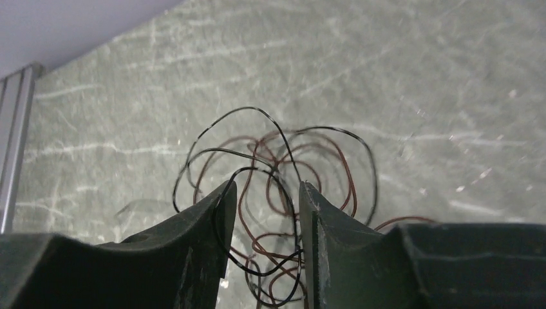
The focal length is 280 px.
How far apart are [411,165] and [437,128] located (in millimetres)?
31

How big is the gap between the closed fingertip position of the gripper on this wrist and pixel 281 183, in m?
0.056

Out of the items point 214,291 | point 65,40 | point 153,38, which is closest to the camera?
point 214,291

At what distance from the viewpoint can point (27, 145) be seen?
0.313m

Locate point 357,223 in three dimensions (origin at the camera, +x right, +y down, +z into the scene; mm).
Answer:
(25, 22, 87)

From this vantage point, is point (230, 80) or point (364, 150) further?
point (230, 80)

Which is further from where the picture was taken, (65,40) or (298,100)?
(65,40)

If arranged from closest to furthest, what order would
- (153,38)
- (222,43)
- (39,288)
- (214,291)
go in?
(39,288), (214,291), (222,43), (153,38)

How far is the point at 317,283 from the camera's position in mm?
80

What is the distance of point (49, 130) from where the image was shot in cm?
31.1

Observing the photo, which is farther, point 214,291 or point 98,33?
point 98,33

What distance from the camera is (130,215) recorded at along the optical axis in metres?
0.233

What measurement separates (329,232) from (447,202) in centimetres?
12.7

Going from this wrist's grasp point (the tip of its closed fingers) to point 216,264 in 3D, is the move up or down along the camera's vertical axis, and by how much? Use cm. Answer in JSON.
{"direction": "down", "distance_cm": 2.1}

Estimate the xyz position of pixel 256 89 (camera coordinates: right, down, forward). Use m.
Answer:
(-0.019, -0.055, 0.245)

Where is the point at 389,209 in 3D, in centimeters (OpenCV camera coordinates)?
(7.0, 3.6, 17.6)

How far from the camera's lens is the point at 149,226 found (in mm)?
224

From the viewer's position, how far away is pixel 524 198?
15.7 centimetres

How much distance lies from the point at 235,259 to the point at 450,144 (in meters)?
0.162

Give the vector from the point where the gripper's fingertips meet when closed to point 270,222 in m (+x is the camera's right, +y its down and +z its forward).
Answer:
(0.000, 0.030, 0.047)

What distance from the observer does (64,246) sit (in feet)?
0.114

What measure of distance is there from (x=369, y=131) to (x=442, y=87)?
60mm

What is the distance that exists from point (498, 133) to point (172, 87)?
271mm

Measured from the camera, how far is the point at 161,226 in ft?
0.281

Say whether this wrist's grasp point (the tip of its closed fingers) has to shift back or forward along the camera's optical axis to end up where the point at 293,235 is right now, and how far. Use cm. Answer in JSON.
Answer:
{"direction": "forward", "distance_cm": 3.8}

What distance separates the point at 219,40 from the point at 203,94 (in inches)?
2.52

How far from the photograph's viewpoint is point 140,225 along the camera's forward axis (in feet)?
0.744
